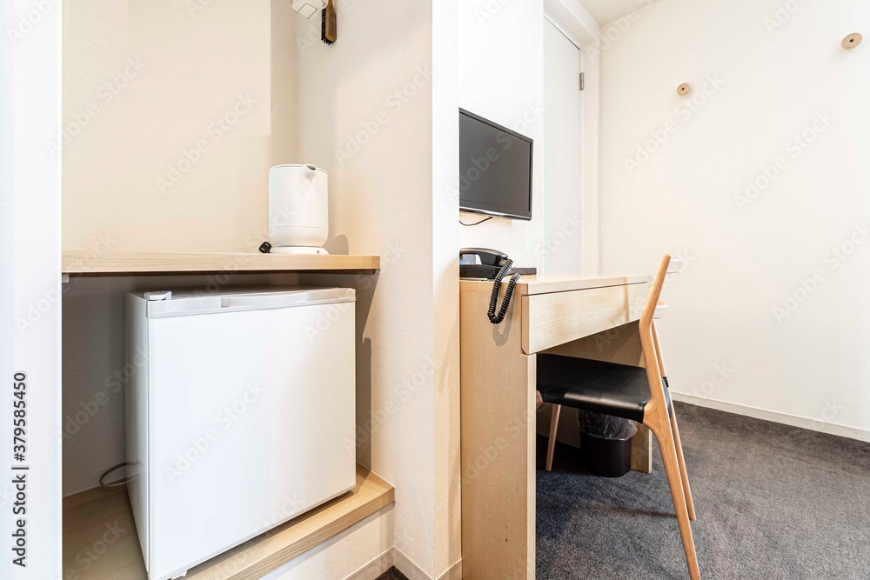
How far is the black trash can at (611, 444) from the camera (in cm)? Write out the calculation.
Edge pixels: (607, 414), (607, 477)
Actual span across the line of sight ≈ 28.0 cm
Apparent span = 477 - 414 = 63 px
Focal length ≈ 390 px
Distance from the camera = focal length · actual span / apparent span = 390 · 28.0 / 63 = 173.3 cm
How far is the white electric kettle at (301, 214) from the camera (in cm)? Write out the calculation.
Edge pixels: (297, 164), (297, 253)
Actual span across the line of sight ≈ 27.1 cm
Apparent span = 253 - 164 = 89 px
Distance from the camera = focal length · actual span / apparent span = 390 · 27.1 / 89 = 118.8 cm
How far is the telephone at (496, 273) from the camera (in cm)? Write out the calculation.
Edge pixels: (460, 249), (505, 318)
Actual span across the line of sight ≈ 24.5 cm
Apparent span = √((505 - 460)² + (318 - 249)²) = 82 px
Distance from the camera = focal length · actual span / apparent span = 390 · 24.5 / 82 = 116.5 cm
